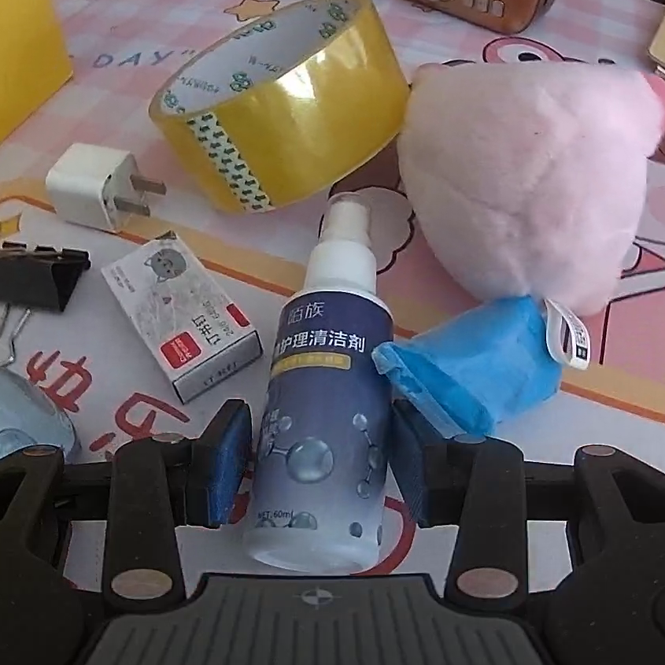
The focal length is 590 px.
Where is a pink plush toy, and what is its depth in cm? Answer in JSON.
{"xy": [524, 175], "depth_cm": 14.1}
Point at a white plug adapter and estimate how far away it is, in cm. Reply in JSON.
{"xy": [92, 188], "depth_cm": 20.3}
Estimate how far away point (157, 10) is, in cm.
34.8
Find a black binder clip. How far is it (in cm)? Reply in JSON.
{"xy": [28, 273], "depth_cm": 19.0}
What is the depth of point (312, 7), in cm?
21.8
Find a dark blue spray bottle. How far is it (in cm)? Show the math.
Location: (324, 380)
Edges: (269, 379), (388, 383)
Size in the image = sqrt((388 - 269)^2 + (383 - 379)^2) = 119 px
Real size: about 2.8 cm
Depth = focal length * real size / size in the image = 590 * 2.8 / 119 = 13.9 cm
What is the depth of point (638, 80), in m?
0.145
